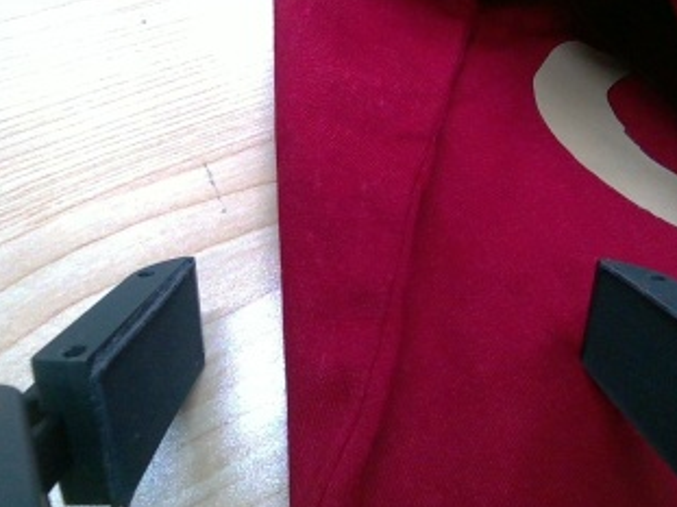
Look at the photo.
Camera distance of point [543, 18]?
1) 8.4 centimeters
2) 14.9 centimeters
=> 2)
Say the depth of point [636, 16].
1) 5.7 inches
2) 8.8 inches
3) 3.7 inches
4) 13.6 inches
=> 1)
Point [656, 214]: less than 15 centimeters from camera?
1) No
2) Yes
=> 2)
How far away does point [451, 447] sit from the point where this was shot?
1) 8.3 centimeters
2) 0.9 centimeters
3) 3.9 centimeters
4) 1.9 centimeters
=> 1)
